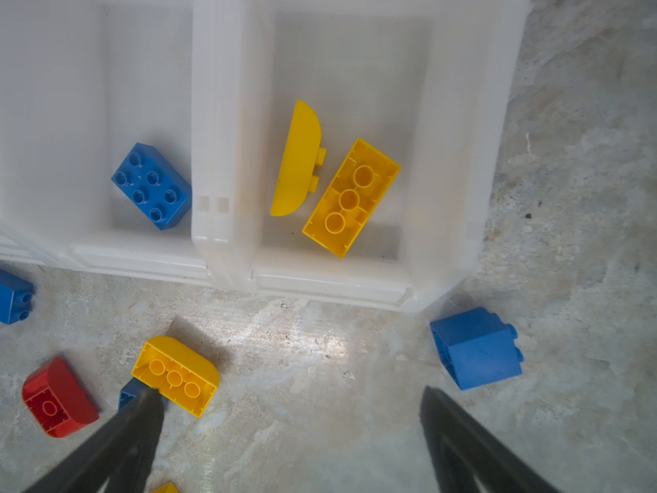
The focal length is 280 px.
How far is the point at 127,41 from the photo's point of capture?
17.6cm

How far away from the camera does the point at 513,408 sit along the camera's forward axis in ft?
0.763

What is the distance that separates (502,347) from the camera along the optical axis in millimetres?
189

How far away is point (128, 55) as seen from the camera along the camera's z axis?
178mm

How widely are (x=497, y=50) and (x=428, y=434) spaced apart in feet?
0.441

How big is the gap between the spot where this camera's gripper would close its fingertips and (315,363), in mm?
136

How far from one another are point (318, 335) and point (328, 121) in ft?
0.490

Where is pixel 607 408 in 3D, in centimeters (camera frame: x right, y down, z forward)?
(20.6, 11.3, 23.2)

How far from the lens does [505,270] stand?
0.213m

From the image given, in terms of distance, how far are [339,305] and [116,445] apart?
164 millimetres

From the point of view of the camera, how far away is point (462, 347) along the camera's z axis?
18.9 cm

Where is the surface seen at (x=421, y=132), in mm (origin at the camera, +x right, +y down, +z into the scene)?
(58, -68, 185)

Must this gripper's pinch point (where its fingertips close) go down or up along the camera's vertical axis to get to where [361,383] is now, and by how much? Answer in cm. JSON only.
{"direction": "down", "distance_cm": 5.3}

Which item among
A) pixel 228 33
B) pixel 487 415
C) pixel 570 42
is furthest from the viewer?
pixel 487 415

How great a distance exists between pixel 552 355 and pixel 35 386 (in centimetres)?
41.3

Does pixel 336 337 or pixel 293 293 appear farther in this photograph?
pixel 336 337

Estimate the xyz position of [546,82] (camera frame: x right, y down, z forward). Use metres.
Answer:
(0.136, -0.096, 0.191)

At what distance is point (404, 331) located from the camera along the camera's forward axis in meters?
0.221

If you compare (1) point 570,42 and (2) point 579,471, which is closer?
(1) point 570,42

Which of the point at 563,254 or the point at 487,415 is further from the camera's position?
the point at 487,415

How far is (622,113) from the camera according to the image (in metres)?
0.195

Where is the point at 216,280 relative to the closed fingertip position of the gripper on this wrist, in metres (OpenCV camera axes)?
(-0.060, -0.031, 0.071)

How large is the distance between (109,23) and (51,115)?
0.079 m

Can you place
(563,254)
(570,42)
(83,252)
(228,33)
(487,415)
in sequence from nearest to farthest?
(228,33)
(83,252)
(570,42)
(563,254)
(487,415)

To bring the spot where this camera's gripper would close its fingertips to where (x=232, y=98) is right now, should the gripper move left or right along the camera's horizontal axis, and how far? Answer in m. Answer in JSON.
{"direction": "left", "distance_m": 0.032}

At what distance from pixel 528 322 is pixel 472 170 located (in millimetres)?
153

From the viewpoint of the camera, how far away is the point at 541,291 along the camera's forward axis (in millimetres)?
216
